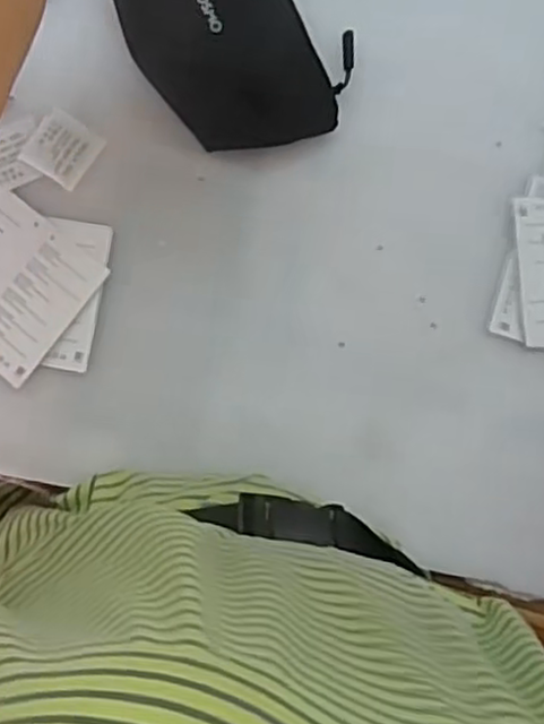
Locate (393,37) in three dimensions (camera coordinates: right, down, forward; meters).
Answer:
(0.075, -0.201, 0.473)

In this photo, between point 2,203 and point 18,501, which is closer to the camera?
point 2,203

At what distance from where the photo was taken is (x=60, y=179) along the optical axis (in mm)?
466

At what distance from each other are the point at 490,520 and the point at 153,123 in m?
0.31

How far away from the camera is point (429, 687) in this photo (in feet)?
0.99

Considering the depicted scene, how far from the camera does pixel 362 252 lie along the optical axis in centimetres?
47.6

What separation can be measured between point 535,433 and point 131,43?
0.34 metres

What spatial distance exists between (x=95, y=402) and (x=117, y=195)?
12.6cm

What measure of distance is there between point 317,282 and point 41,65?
0.22 m

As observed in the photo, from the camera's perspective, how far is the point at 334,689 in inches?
10.60

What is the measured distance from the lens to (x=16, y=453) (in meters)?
0.46

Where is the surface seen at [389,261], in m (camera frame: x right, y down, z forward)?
(0.070, -0.061, 0.476)

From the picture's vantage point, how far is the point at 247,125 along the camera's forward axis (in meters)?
0.47

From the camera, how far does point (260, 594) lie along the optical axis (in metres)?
0.32

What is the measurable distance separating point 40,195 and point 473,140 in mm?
265

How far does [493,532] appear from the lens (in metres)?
0.48

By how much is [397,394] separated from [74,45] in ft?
0.95

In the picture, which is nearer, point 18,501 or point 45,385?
point 45,385

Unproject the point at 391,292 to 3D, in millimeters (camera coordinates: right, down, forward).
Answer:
(71, -43, 477)

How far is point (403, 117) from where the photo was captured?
471mm
